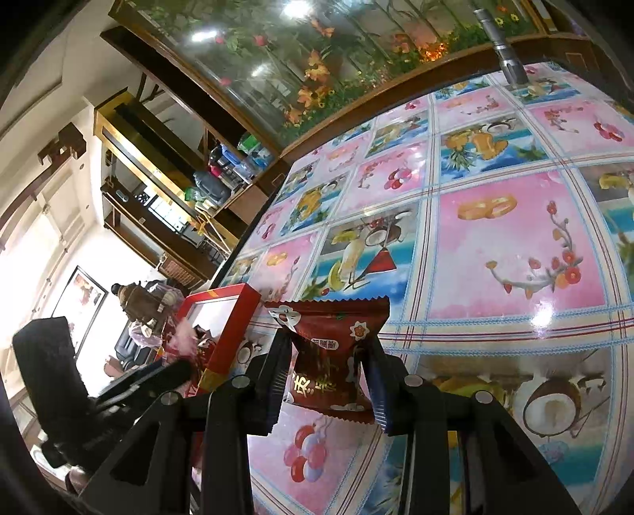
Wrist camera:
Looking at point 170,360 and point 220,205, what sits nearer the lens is point 170,360.
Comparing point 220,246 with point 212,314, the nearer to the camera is point 212,314.
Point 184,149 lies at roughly 1.86 m from the camera.
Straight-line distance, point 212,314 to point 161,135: 2.35 m.
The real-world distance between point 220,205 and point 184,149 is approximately 0.82 m.
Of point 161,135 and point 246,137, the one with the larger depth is point 161,135.
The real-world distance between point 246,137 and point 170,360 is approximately 1.58 m.
